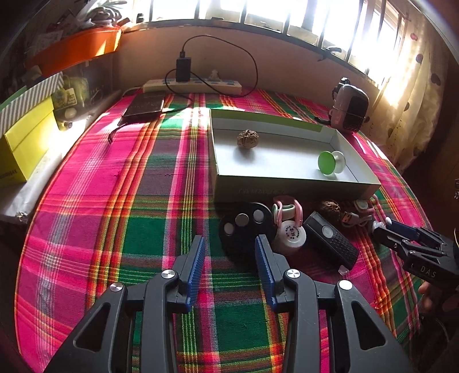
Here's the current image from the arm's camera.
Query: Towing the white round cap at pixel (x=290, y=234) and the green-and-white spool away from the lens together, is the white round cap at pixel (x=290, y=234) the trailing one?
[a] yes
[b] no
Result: a
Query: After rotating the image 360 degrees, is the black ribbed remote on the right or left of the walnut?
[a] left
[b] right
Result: b
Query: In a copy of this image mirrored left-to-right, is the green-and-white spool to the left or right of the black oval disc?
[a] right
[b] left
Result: b
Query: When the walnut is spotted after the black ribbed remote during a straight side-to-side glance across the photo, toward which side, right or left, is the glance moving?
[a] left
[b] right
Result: a
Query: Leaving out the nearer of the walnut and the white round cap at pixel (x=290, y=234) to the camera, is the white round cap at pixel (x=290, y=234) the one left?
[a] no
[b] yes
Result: a
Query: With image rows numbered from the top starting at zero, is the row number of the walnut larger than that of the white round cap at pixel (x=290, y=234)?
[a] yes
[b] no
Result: b
